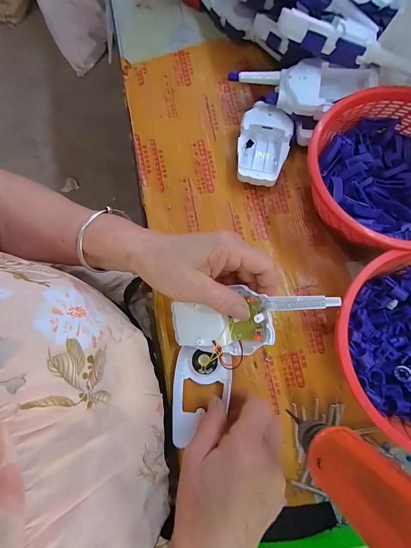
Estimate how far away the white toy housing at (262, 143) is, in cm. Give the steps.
Opposite edges: (271, 105), (253, 185)
Physical size ≈ 10.5 cm
Apparent size = sqrt((271 - 253)^2 + (185 - 105)^2) = 82 px
Focal length ≈ 280 px
Depth = focal length * physical size / apparent size = 280 * 10.5 / 82 = 35.9 cm
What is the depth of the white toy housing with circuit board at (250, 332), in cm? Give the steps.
Opposite edges: (171, 307), (341, 300)
Physical size ≈ 15.7 cm
Apparent size = sqrt((341 - 171)^2 + (307 - 300)^2) = 170 px
Depth = focal length * physical size / apparent size = 280 * 15.7 / 170 = 25.9 cm
